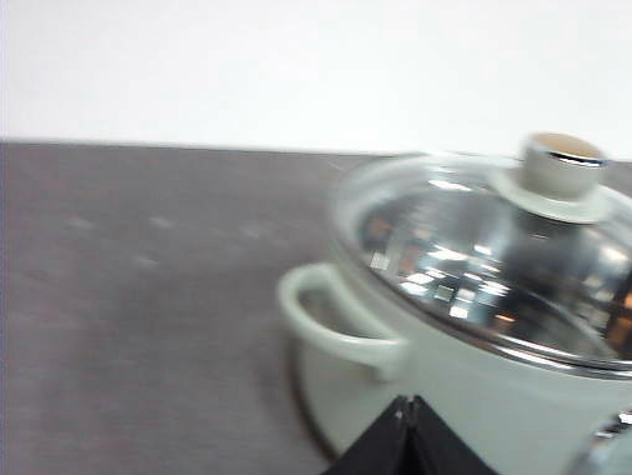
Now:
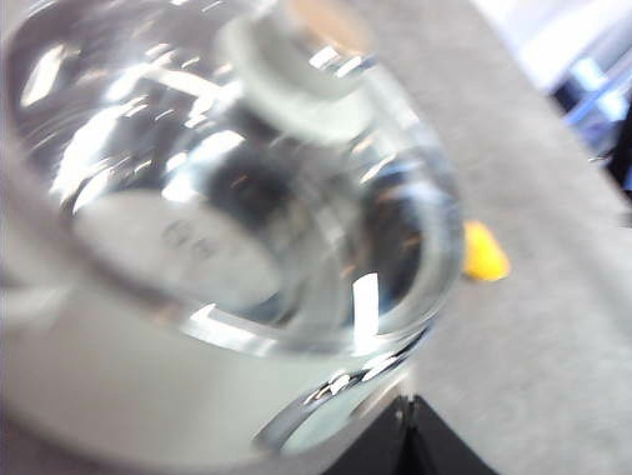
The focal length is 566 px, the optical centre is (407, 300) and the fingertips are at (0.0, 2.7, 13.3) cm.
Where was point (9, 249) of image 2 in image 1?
[370, 317]
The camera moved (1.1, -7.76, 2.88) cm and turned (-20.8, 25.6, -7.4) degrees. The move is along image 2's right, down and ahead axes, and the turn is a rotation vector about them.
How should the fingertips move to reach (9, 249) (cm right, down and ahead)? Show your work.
In image 1: (370, 317)
Lens distortion: small
Corrected for the turn = (370, 317) rotated by (20.8, -25.6, 7.4) degrees = (87, 61)
Disparity in y = 61 − 249 = -188 px
Pixels from centre = 61 − 300 = -239 px
Depth = (focal length × move down − pixels from centre × move ahead) ÷ disparity = (566 × (-7.76) − (-239) × 2.88) ÷ (-188) = (-4392.16 − (-688.32)) ÷ (-188) = -3703.84 ÷ (-188) = 19.7 cm
Right of the camera = (x − centre x) × depth ÷ focal length = (9 − 407) × 19.7 ÷ 566 = -13.9 cm
Down from the camera = (y − centre y) × depth ÷ focal length = (249 − 300) × 19.7 ÷ 566 = -1.8 cm
From the fingertips = (right, down, depth) − fingertips = (-13.9, -1.8, 19.7) − (0.0, 2.7, 13.3) = (-13.9, -4.5, 6.4) cm
Between the fingers? no
